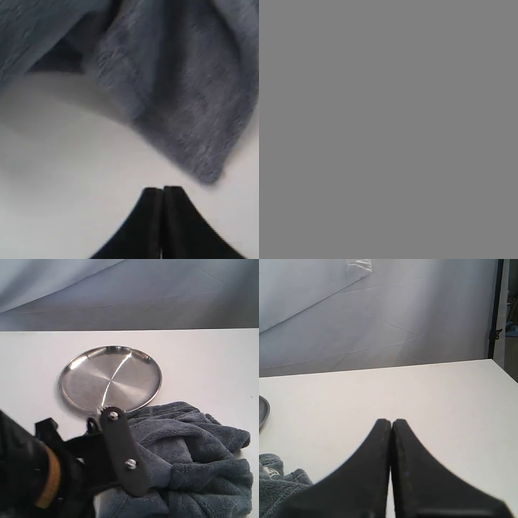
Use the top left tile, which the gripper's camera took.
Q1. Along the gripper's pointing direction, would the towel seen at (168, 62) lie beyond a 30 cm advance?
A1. no

